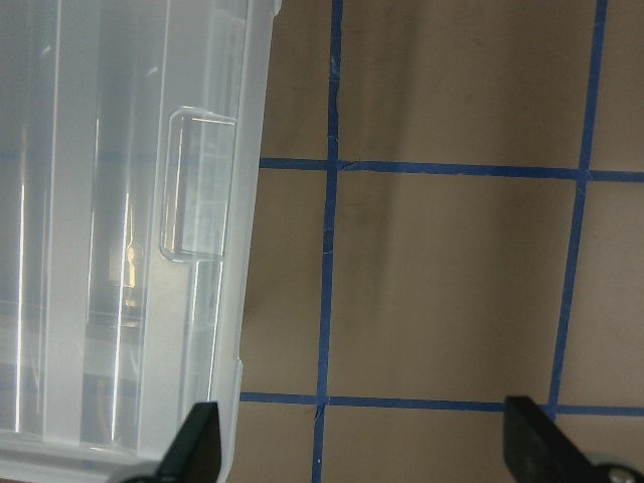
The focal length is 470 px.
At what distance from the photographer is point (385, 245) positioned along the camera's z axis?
0.454 meters

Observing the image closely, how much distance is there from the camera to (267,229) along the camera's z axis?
0.452 meters

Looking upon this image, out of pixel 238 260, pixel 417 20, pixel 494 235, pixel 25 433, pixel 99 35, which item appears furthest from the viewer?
pixel 494 235

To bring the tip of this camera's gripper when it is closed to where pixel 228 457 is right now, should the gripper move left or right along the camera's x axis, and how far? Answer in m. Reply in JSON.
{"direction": "left", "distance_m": 0.072}

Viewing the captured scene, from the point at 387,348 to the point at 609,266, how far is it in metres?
0.231

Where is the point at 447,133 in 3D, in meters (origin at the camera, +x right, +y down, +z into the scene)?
(0.115, -0.101, 0.437)

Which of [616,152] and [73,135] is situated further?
[616,152]

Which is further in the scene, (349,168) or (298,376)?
(298,376)

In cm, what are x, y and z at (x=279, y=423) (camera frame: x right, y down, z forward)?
(-4.7, 18.8, 48.6)

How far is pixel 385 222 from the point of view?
0.451m

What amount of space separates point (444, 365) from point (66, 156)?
15.04 inches

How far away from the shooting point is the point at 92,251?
0.320m

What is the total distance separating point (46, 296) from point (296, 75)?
0.897 ft

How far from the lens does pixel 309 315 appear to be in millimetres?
466

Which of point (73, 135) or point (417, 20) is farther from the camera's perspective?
point (417, 20)

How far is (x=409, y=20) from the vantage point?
420mm

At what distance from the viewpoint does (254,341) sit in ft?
1.544

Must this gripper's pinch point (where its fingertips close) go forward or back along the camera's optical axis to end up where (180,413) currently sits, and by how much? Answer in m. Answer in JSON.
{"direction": "forward", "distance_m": 0.153}

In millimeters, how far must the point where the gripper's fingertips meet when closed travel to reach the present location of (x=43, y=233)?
265

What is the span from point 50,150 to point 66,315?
0.371 ft

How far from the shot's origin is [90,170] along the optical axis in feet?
1.030

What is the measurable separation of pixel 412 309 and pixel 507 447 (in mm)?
323

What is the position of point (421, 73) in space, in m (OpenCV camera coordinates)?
(0.089, -0.153, 0.428)

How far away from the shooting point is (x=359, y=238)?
45.4 centimetres

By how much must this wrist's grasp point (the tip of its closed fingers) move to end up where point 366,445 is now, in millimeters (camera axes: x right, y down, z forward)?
(33, 156, 329)

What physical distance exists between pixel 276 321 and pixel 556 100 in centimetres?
33.9

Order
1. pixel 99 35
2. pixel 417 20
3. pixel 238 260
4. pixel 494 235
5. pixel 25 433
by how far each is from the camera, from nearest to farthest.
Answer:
pixel 238 260 < pixel 99 35 < pixel 25 433 < pixel 417 20 < pixel 494 235
